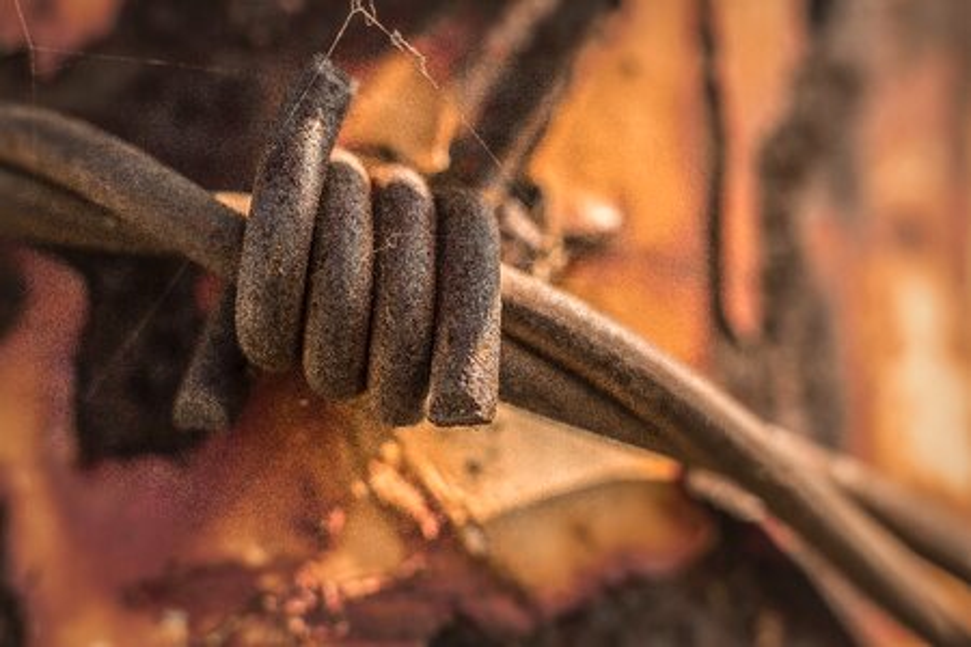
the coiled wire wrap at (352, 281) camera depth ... 59 millimeters
